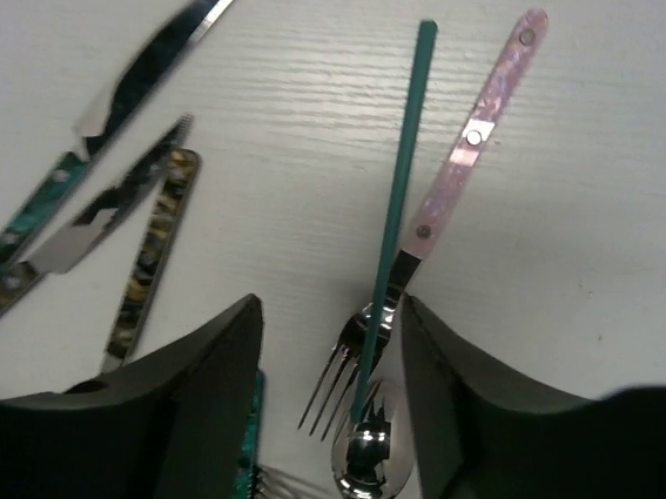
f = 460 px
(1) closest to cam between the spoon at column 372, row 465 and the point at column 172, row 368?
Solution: point at column 172, row 368
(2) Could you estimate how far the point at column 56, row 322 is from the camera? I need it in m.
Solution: 0.26
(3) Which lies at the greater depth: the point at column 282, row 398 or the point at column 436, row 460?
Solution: point at column 282, row 398
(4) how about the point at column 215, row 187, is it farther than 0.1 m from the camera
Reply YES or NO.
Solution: YES
